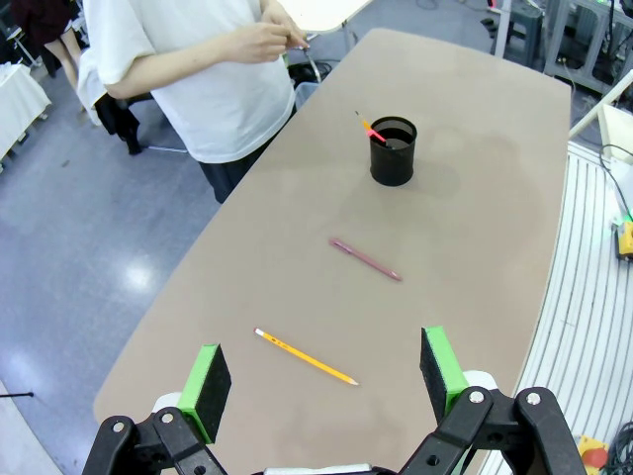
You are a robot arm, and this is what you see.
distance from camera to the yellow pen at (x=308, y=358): 51.8 centimeters.
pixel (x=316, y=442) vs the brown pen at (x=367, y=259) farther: The brown pen at (x=367, y=259).
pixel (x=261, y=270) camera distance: 60.8 centimeters.
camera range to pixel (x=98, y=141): 248.3 centimeters.
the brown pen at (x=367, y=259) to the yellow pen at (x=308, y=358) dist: 18.7 centimeters.
